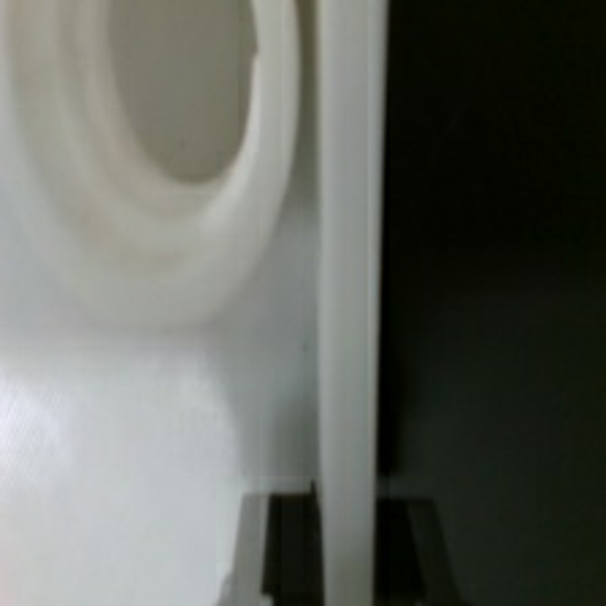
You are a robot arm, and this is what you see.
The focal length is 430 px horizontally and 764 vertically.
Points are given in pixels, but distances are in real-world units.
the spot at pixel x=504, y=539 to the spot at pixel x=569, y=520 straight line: 0.016 meters
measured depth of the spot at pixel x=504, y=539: 0.103 meters
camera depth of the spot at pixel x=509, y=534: 0.103 meters
